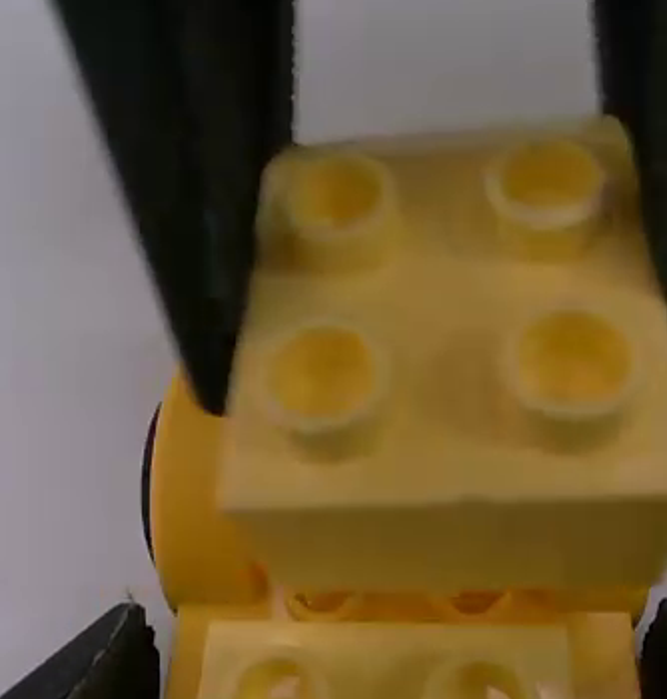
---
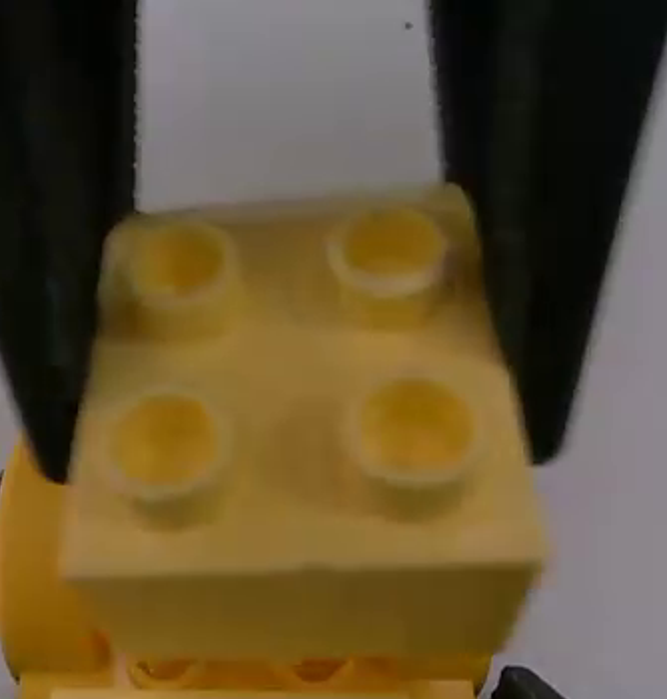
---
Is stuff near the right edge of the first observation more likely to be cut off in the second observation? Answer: no
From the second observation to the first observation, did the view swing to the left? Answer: yes
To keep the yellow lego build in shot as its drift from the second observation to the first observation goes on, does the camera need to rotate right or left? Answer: right
